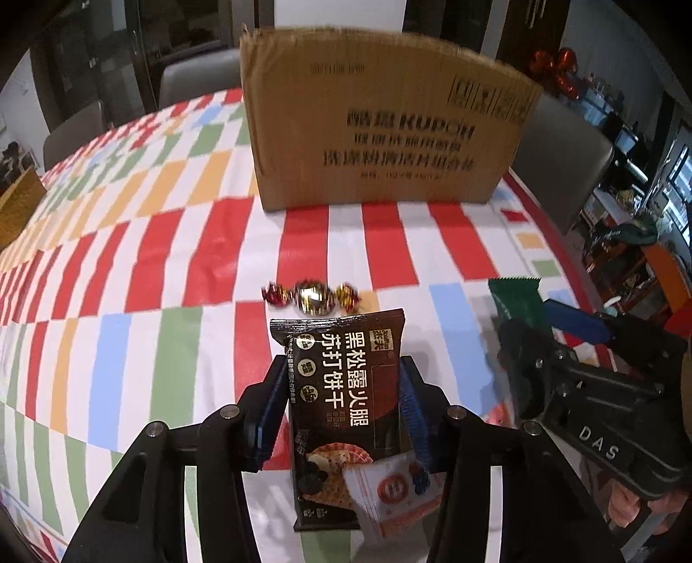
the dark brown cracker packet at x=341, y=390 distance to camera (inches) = 4
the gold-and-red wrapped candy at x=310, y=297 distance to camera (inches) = 6
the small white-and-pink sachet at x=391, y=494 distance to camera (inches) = 3
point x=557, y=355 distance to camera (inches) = 4
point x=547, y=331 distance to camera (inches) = 5
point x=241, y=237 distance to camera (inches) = 8
